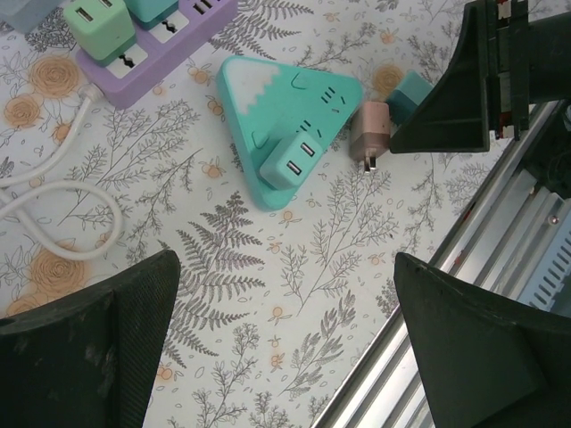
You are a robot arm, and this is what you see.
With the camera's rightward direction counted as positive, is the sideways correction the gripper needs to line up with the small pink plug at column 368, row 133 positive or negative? Positive.
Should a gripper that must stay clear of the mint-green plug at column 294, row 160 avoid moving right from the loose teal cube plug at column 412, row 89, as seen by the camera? No.
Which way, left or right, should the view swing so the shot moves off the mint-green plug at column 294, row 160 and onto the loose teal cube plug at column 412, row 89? Right.
